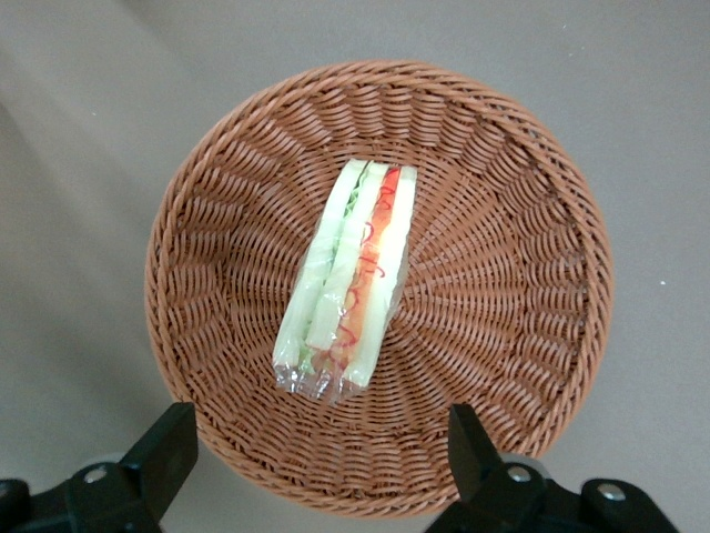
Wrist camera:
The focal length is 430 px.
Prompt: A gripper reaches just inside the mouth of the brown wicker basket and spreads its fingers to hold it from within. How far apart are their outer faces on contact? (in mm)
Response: 271 mm

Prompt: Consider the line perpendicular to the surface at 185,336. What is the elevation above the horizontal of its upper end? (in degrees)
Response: 29 deg

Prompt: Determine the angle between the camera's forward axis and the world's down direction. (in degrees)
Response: 8 deg

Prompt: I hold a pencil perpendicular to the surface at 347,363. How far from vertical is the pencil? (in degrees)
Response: 35 deg

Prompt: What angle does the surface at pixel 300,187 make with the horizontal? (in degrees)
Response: 5 deg

